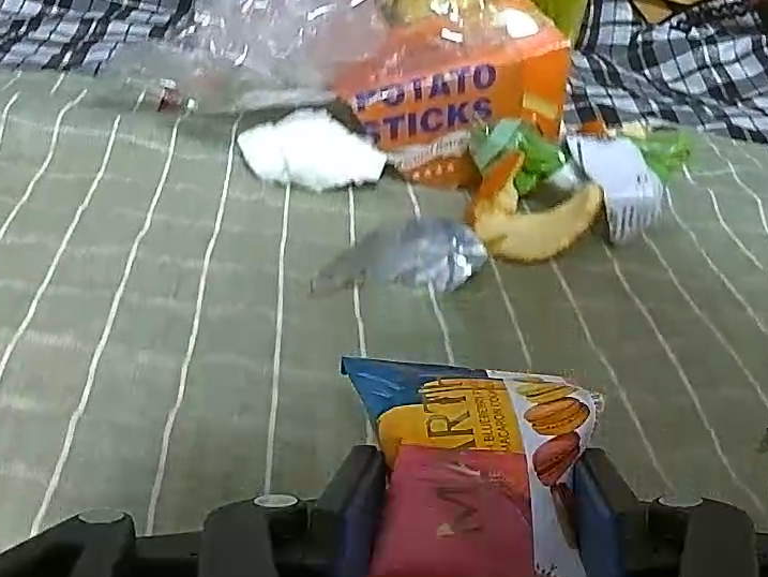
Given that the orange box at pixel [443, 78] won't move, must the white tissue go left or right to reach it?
Right
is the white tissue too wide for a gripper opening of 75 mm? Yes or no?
No
